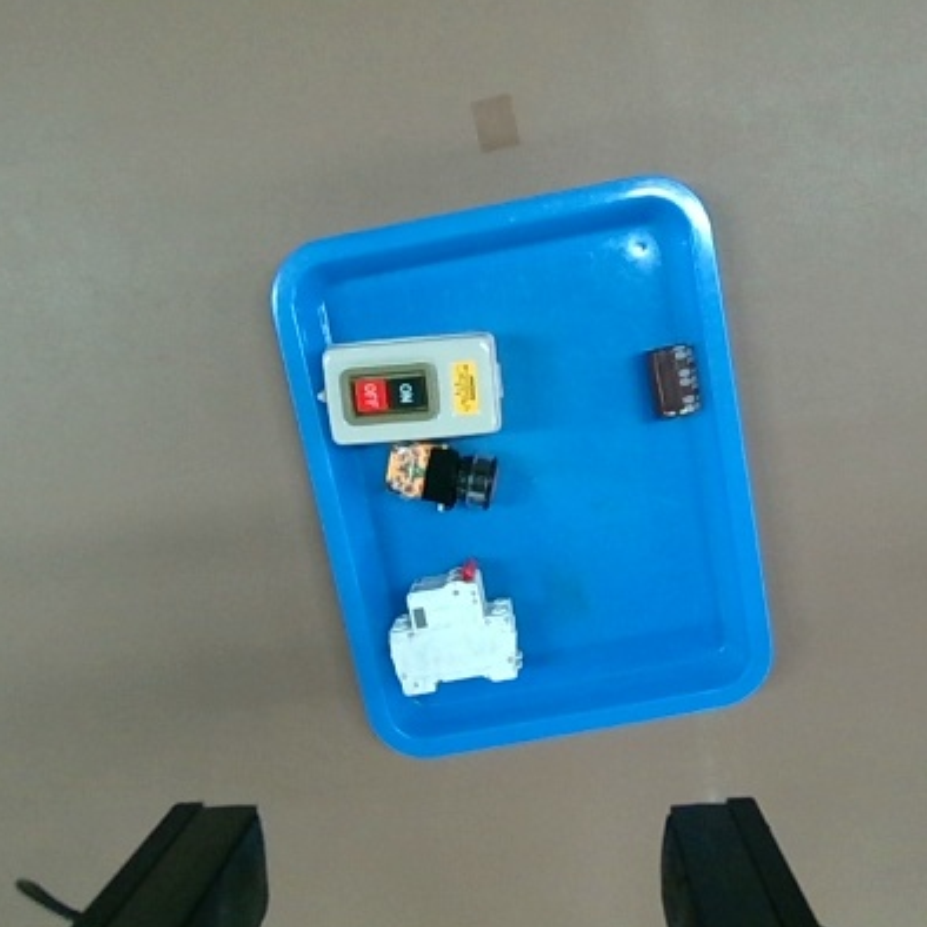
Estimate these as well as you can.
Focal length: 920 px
(1) Does the blue tray fit in 40 centimeters of space side to side?
Solution: Yep.
(2) Where along the depth axis is the blue tray, counting from the camera? In cm, please.
Solution: 59.4
